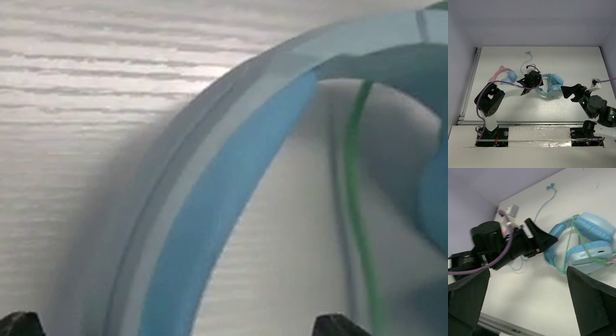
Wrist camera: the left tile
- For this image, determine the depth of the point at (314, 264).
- Looks like 21.5 cm.
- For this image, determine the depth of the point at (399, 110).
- Looks like 23.3 cm.
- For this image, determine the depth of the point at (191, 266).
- Looks like 13.6 cm.
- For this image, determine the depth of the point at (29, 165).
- Looks like 18.2 cm.
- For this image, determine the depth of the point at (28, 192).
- Looks like 18.1 cm.
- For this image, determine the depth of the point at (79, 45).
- Looks like 19.1 cm.
